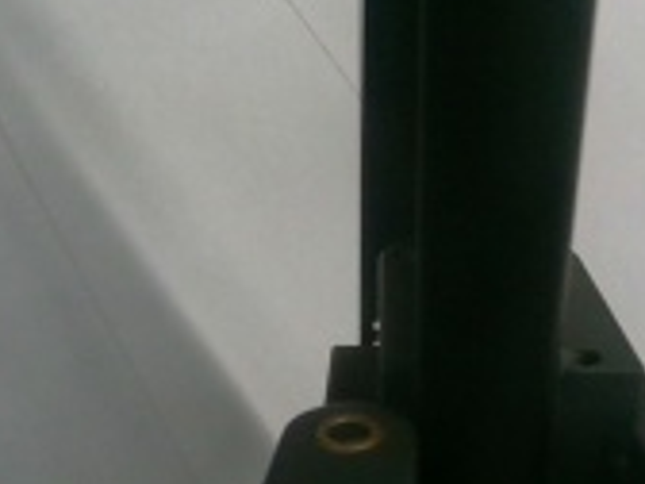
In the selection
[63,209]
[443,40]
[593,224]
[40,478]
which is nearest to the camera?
[443,40]

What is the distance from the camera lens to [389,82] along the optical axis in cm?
10.0

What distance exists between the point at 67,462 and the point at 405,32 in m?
0.125

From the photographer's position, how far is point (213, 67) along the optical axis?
0.240 metres

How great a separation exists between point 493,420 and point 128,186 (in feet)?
0.523

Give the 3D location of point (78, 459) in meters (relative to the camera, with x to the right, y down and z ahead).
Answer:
(-0.051, 0.046, 0.179)

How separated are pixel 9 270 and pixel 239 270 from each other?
0.172 ft

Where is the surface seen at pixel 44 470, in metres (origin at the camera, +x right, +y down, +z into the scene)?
(-0.057, 0.047, 0.176)

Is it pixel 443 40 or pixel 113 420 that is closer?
pixel 443 40

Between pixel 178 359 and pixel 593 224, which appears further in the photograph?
pixel 593 224

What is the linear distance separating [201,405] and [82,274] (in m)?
0.042

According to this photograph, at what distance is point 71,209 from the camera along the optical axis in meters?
0.209

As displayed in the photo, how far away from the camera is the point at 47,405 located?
0.184m

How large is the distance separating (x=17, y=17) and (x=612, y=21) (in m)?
0.189

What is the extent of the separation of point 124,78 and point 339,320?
89 millimetres

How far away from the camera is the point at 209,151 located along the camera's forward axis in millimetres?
224

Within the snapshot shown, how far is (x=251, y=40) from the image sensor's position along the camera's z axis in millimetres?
247

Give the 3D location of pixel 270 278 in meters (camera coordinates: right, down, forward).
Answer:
(-0.012, 0.009, 0.208)

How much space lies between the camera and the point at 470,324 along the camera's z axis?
6.8 centimetres

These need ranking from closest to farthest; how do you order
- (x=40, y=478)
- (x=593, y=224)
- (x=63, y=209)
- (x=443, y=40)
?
(x=443, y=40)
(x=40, y=478)
(x=63, y=209)
(x=593, y=224)

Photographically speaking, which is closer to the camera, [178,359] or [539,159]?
[539,159]

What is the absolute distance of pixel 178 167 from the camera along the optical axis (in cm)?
22.0

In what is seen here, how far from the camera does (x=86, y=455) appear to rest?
7.07 inches
